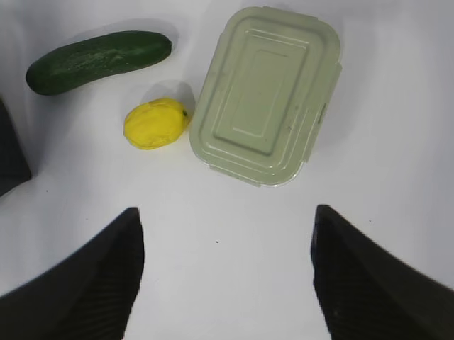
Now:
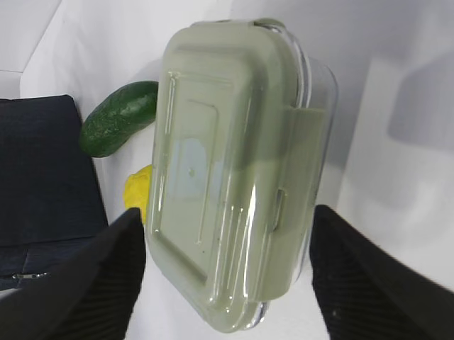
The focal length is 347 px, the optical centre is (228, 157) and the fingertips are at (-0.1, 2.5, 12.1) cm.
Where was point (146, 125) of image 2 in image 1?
[136, 69]
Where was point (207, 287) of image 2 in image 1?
[273, 156]
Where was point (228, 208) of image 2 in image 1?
[301, 109]
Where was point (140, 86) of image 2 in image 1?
[148, 34]
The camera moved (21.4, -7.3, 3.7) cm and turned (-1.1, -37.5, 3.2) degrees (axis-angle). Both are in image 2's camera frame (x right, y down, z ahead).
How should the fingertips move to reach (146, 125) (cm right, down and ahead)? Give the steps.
Same point in image 1: (136, 69)
Lens distortion: small
Without the rotation = (136, 69) rotated by (1.1, 37.5, -3.2) degrees = (367, 56)
Shift in x = 367 - 146 = 221 px
Pixels from centre = 367 - 228 = 139 px
Depth = (focal length * move right - pixels from centre * move ahead) / shift = (347 * 21.4 - 139 * 3.7) / 221 = (7425.8 - 514.3) / 221 = 6911.5 / 221 = 31.3 cm
Right of the camera = (x - centre x) * depth / focal length = (146 - 228) * 31.3 / 347 = -7.4 cm
Down from the camera = (y - centre y) * depth / focal length = (125 - 157) * 31.3 / 347 = -2.9 cm
Offset = (right, down, depth) - fingertips = (-7.4, -2.9, 31.3) - (-0.1, 2.5, 12.1) = (-7.3, -5.4, 19.2) cm
If I closed now, would that point be between the fingertips? no
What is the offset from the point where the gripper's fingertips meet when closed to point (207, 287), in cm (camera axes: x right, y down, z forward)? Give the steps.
Same point in image 1: (273, 156)
Lens distortion: small
Without the rotation = (273, 156) rotated by (1.1, 37.5, -3.2) degrees = (573, 135)
Shift in x = 573 - 207 = 366 px
Pixels from centre = 573 - 228 = 345 px
Depth = (focal length * move right - pixels from centre * move ahead) / shift = (347 * 21.4 - 345 * 3.7) / 366 = (7425.8 - 1276.5) / 366 = 6149.3 / 366 = 16.8 cm
Right of the camera = (x - centre x) * depth / focal length = (207 - 228) * 16.8 / 347 = -1.0 cm
Down from the camera = (y - centre y) * depth / focal length = (287 - 157) * 16.8 / 347 = 6.3 cm
Offset = (right, down, depth) - fingertips = (-1.0, 6.3, 16.8) - (-0.1, 2.5, 12.1) = (-0.9, 3.8, 4.7) cm
If I closed now, would that point be between the fingertips? no
